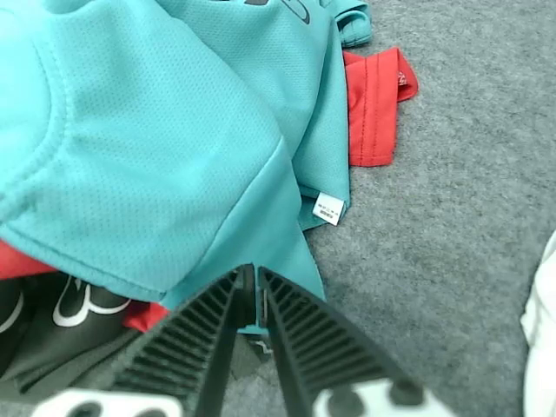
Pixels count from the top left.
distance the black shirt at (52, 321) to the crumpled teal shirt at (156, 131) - 8.0 cm
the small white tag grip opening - 1.4 cm
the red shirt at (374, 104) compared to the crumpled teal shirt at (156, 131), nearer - the crumpled teal shirt
